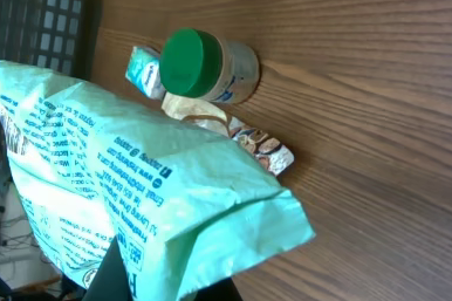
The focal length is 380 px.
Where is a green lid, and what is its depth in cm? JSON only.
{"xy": [191, 55], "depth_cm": 35.3}
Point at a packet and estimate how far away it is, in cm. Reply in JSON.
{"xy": [128, 175], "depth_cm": 7.6}
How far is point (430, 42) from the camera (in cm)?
27.7
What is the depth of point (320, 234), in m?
0.329
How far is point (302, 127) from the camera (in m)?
0.352
